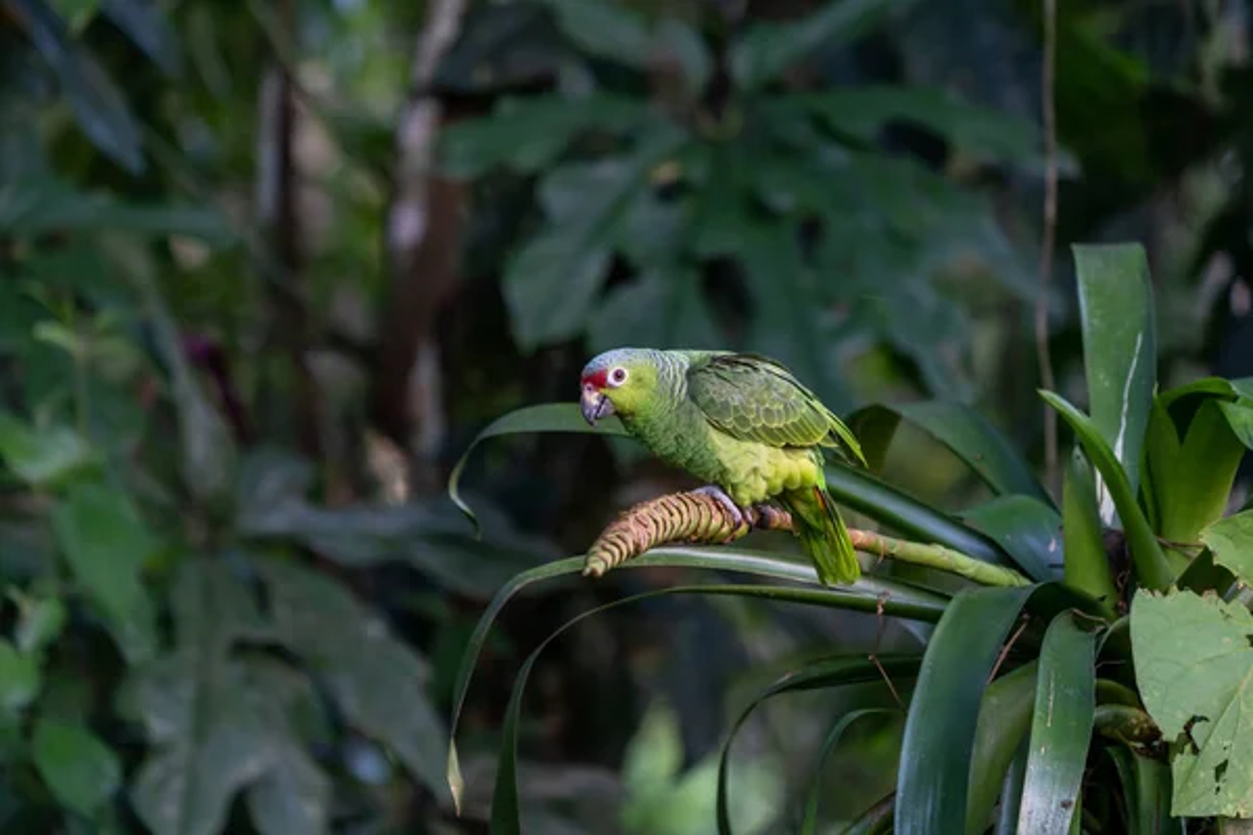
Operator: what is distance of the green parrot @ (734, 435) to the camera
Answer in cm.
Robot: 196
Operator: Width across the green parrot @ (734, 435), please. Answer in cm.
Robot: 13
